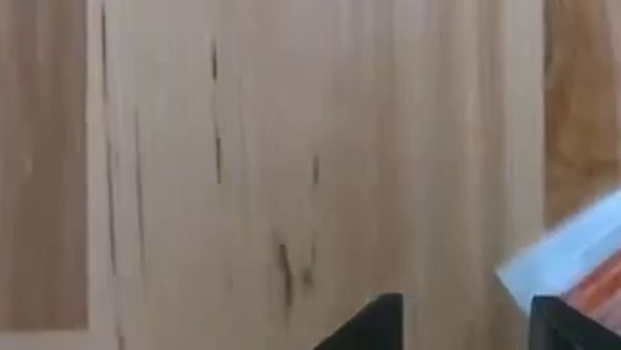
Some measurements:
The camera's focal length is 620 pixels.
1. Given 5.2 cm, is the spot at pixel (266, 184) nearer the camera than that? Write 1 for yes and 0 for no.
0
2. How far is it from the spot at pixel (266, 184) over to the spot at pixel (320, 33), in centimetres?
That's roughly 3.1 cm.
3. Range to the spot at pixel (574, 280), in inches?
Estimated at 4.5 in.
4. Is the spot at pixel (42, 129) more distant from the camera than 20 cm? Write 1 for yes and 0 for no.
0
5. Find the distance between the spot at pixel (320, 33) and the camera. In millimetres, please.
Estimated at 123 mm.
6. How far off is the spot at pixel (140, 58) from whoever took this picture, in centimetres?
Somewhere near 12.4 cm.
